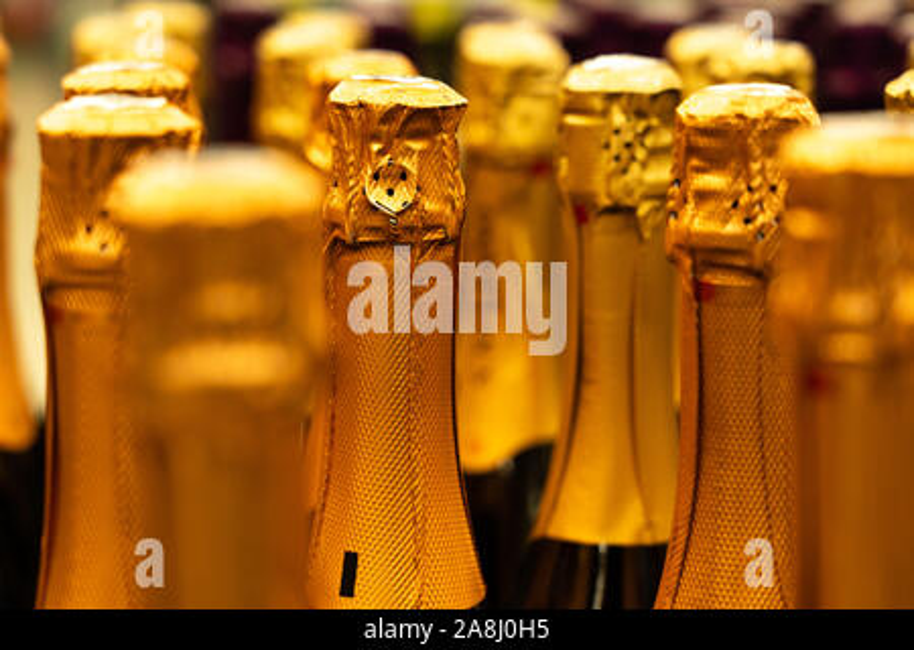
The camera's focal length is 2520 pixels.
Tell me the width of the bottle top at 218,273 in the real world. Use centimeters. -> Around 3.1 cm across.
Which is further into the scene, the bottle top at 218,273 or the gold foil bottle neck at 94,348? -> The gold foil bottle neck.
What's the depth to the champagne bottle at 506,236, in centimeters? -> Close to 79.3 cm.
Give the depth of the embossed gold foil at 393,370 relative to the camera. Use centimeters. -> Depth: 56.7 cm.
